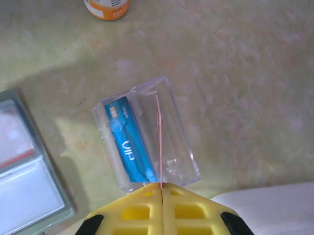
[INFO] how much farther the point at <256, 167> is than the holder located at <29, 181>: 4.8 cm
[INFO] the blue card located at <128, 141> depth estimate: 19.7 cm
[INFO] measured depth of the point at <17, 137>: 20.4 cm
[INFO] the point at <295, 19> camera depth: 26.8 cm
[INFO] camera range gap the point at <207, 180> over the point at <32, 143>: 3.8 cm
